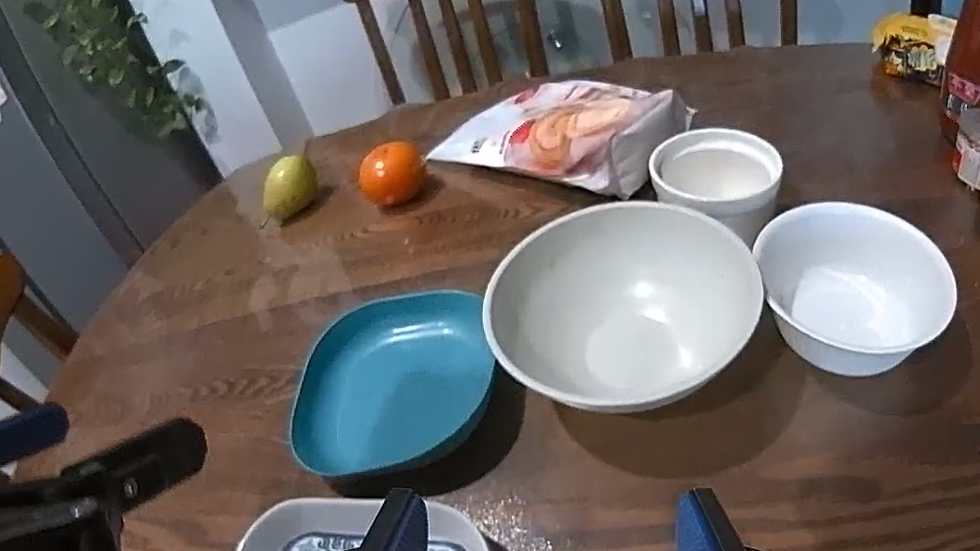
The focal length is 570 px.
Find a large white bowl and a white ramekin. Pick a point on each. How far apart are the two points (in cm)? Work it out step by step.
Large white bowl: pixel (624, 302), depth: about 33.7 cm
White ramekin: pixel (716, 169), depth: about 35.9 cm
Difference in the image plane: about 11.5 cm
Depth difference = 35.9 - 33.7 = 2.2 cm
Total distance = sqrt(difference in the image plane^2 + depth difference^2) = sqrt(11.5^2 + 2.2^2) = 11.7 cm
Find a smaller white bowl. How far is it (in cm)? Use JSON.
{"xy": [854, 284], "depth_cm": 31.7}
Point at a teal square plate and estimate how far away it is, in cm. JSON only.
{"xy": [393, 382], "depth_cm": 34.7}
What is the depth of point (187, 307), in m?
0.481
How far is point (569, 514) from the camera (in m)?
0.274
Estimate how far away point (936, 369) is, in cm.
27.5
